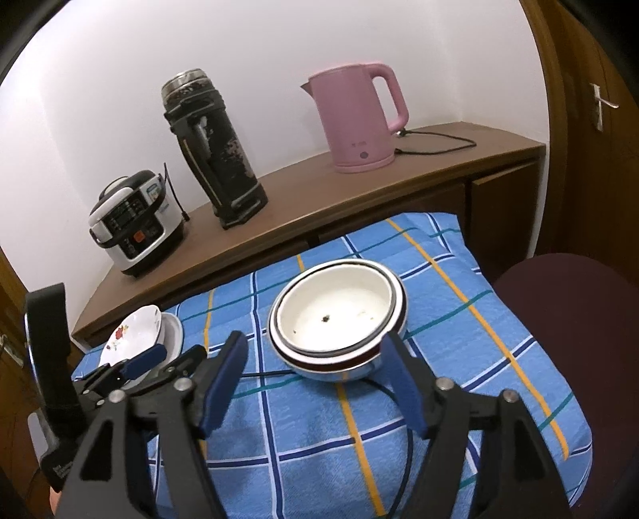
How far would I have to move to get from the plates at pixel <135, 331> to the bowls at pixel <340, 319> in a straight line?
373 mm.
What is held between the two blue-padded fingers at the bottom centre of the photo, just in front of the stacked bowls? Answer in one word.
Nothing
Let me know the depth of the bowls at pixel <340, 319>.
252 mm.
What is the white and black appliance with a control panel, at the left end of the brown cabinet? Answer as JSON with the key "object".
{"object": "multicooker"}
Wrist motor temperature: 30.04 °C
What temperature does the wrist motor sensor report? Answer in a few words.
30.04 °C
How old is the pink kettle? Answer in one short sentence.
I can't tell the kettle's age from a photo.
